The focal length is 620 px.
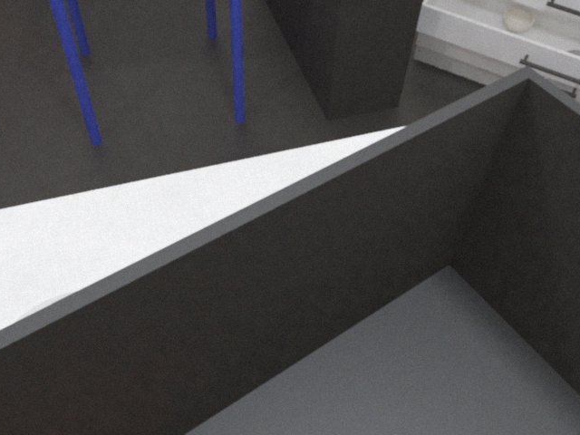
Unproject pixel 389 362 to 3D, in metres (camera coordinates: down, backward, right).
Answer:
(0.092, -0.392, 0.063)

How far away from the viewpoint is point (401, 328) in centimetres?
40.8

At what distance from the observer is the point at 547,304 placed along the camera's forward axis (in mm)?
371

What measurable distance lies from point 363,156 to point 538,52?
1446 mm

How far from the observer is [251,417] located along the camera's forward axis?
368mm

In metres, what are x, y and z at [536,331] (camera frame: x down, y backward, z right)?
(0.072, -0.391, 0.156)

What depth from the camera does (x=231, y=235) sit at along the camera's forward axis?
0.246 m

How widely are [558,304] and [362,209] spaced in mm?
149

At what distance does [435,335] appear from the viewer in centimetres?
40.5

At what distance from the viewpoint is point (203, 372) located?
0.318m

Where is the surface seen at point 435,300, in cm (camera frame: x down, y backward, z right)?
(5.6, -42.2, 9.9)

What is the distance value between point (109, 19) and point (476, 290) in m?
1.820

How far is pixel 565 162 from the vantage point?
1.026 feet

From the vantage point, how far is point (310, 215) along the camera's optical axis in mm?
272

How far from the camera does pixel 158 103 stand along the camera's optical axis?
68.46 inches

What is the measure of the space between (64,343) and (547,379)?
0.975ft

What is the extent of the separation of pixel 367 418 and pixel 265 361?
0.072 meters
